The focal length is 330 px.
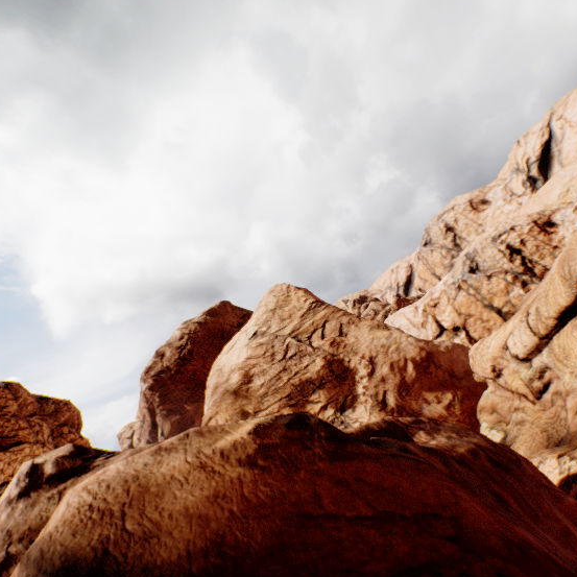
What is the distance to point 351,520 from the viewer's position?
13.2 feet

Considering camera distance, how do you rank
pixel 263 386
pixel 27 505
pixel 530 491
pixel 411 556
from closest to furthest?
1. pixel 411 556
2. pixel 27 505
3. pixel 530 491
4. pixel 263 386

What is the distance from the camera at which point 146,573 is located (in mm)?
3516

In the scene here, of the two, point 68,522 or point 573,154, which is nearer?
point 68,522

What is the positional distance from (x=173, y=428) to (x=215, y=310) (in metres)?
22.0

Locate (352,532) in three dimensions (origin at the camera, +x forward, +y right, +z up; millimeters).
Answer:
(3889, 780, -3002)

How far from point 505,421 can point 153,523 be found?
23.5 m

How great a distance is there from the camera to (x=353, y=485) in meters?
4.40

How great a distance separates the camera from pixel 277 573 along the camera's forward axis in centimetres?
349

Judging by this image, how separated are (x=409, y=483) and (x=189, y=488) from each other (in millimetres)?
3048

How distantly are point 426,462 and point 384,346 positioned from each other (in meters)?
26.4

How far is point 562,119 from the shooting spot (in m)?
67.9

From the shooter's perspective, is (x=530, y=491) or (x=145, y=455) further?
(x=530, y=491)

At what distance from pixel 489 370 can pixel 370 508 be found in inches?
805

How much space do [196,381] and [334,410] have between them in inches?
1145

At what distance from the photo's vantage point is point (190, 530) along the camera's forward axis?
382cm

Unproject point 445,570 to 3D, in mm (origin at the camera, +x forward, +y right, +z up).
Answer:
(3858, 1940, -3505)

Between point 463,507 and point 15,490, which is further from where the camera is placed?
point 15,490

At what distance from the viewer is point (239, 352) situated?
35.6 meters

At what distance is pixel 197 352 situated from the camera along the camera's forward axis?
54162 mm

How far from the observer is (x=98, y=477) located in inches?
185

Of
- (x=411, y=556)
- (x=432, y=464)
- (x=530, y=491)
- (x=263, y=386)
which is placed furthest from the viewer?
(x=263, y=386)

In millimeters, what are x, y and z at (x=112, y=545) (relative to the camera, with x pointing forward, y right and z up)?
(3773, -2017, -2959)
